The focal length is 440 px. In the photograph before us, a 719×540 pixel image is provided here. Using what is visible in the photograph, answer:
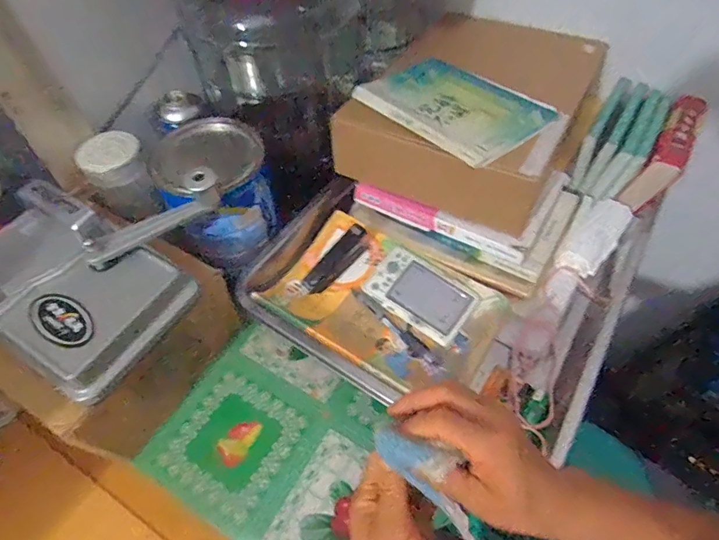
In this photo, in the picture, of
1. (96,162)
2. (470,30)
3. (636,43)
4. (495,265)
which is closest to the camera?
(96,162)

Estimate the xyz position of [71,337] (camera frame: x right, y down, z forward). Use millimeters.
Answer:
(-251, 59, 383)

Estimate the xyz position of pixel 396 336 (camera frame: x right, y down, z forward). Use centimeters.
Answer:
(4.3, 7.8, 51.5)

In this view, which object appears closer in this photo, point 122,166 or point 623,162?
point 122,166

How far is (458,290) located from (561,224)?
0.17 meters

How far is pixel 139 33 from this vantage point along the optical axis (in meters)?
0.50

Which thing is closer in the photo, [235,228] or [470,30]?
[235,228]

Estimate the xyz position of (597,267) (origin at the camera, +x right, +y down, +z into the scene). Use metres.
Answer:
(0.299, -0.003, 0.552)

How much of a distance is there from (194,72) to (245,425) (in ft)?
1.38

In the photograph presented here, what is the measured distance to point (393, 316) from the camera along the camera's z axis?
1.735ft

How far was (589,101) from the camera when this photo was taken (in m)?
0.66

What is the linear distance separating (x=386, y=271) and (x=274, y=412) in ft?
0.71

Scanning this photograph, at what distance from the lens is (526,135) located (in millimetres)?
498

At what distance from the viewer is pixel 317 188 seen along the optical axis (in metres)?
0.59

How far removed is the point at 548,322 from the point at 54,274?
0.53 metres

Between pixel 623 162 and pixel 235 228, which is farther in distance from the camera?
pixel 623 162

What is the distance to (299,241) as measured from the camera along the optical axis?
0.59m

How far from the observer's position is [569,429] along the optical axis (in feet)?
1.38

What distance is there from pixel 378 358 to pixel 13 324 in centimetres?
35.3

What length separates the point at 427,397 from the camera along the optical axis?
333mm

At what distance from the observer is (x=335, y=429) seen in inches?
19.52

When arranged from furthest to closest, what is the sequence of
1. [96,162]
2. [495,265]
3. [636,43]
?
[636,43] > [495,265] > [96,162]

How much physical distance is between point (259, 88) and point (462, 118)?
24.9cm
